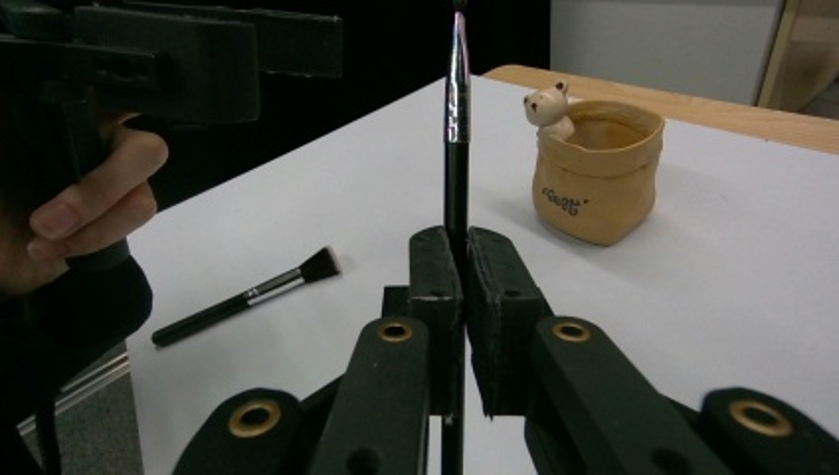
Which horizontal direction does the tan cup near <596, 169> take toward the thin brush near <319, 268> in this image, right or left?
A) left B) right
A) left
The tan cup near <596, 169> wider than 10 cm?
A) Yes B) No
B) No
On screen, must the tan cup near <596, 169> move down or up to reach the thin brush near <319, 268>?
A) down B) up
A) down
